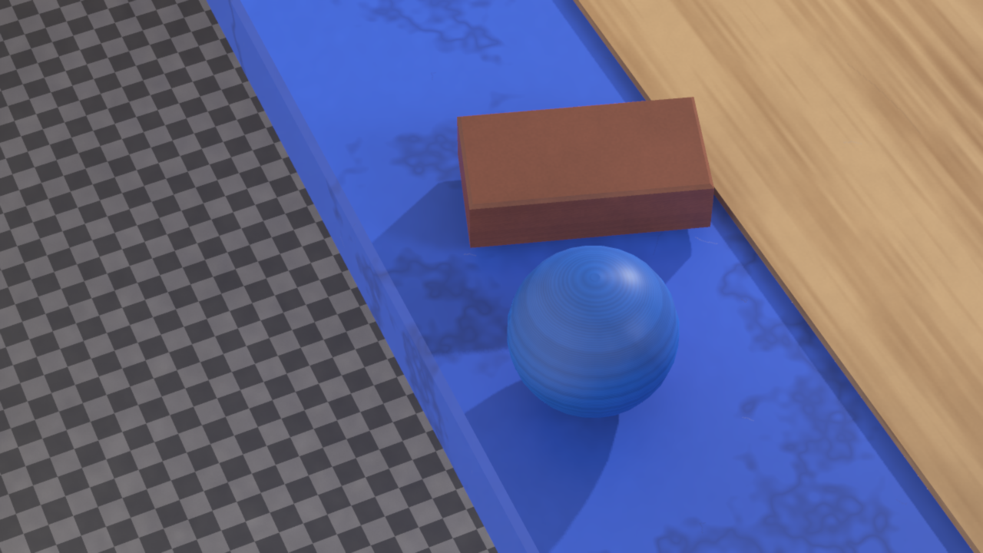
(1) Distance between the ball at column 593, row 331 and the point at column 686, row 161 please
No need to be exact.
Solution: 72 millimeters
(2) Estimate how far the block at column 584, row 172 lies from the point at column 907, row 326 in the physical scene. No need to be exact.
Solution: 86 millimeters
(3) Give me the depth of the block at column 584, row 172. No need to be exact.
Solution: 578 millimeters
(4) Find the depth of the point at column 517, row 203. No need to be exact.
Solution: 573 millimeters
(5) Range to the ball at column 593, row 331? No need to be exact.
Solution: 527 millimeters
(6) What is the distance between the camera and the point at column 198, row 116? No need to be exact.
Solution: 1620 millimeters
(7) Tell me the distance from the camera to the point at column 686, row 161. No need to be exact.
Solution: 580 millimeters
